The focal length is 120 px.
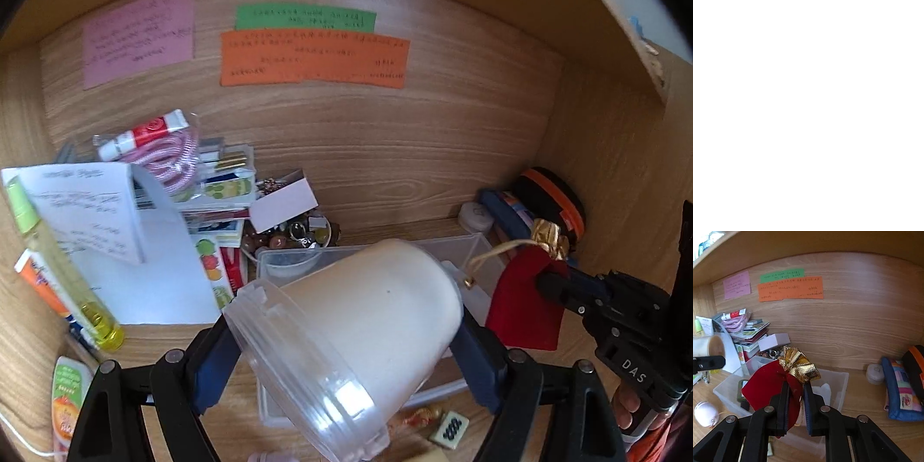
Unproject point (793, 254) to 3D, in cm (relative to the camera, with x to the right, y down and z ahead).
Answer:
(-3.3, -24.7, 26.3)

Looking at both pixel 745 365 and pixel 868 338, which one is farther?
pixel 868 338

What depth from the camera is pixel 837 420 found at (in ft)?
0.201

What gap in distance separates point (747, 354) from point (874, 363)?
0.396 meters

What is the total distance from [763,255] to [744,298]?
203 millimetres

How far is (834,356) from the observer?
0.385m

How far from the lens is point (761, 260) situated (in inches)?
10.78

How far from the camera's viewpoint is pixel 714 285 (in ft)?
1.242

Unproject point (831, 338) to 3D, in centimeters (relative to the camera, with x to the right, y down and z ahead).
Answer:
(6.7, -2.6, 36.4)

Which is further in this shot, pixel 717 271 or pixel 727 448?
pixel 717 271

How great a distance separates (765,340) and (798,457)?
311 millimetres

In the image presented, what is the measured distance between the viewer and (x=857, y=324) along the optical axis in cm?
32.3

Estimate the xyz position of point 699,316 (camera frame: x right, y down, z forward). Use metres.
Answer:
(-0.444, -0.139, 0.354)

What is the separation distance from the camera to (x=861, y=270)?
0.251 meters

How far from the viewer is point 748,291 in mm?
363

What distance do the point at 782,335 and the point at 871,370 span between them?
0.944 ft

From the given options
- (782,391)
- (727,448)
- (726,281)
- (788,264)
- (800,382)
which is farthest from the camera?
(726,281)

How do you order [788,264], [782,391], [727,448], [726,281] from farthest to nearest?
[726,281], [788,264], [782,391], [727,448]

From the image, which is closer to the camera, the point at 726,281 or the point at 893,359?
the point at 893,359

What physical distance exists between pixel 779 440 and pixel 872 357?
33.6cm

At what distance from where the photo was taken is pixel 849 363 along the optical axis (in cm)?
37.9

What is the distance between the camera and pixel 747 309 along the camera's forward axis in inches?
14.50

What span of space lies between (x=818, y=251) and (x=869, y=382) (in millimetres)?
380
